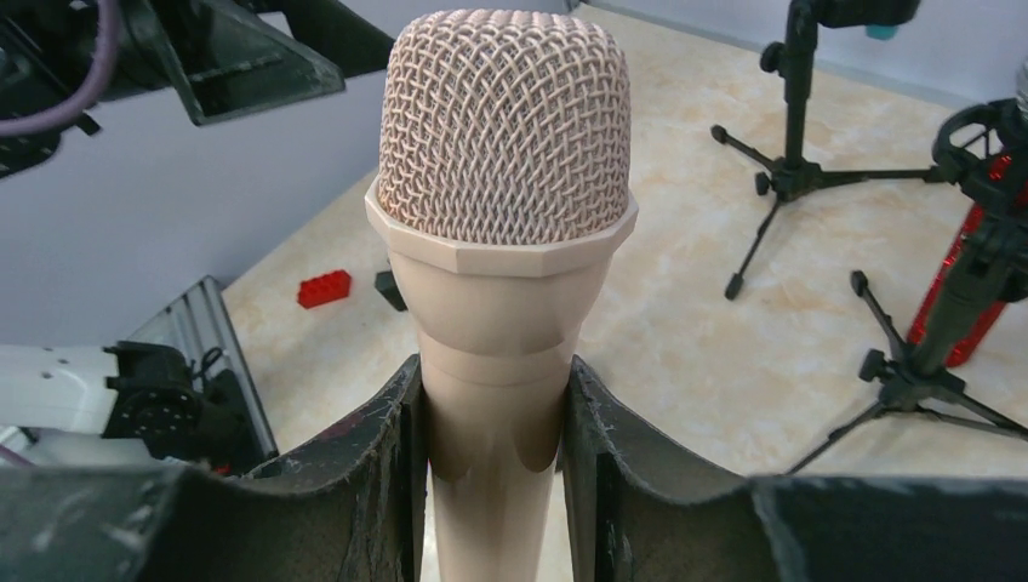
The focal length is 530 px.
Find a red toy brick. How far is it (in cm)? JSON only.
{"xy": [323, 290], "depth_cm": 63.6}
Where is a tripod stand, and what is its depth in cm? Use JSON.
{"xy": [794, 176], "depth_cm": 44.8}
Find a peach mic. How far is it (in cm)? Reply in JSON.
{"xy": [501, 203], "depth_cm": 8.7}
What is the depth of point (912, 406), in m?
0.333
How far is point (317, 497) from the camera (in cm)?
5.5
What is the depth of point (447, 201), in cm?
8.9
